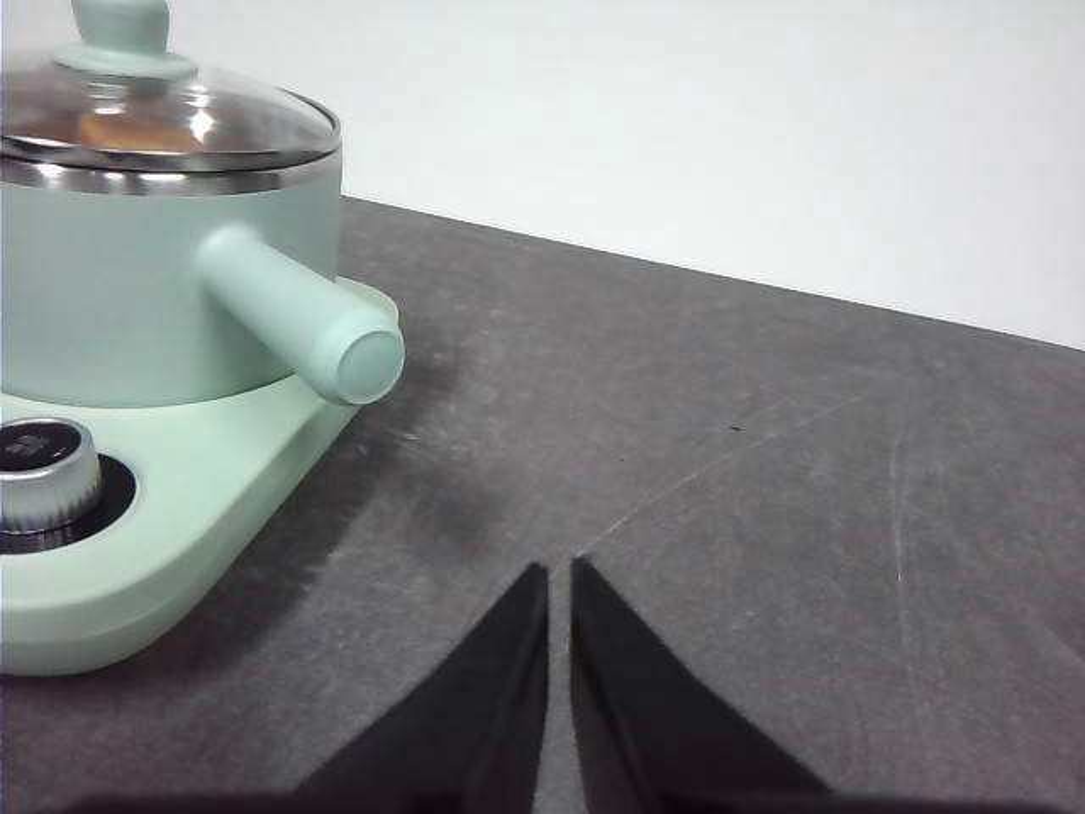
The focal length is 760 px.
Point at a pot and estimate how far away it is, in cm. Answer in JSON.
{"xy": [172, 185], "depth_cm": 24.9}
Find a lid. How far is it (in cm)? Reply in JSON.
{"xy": [99, 102], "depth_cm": 25.4}
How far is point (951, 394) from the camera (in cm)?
56.4
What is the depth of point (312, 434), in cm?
30.5
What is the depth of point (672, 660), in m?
0.089
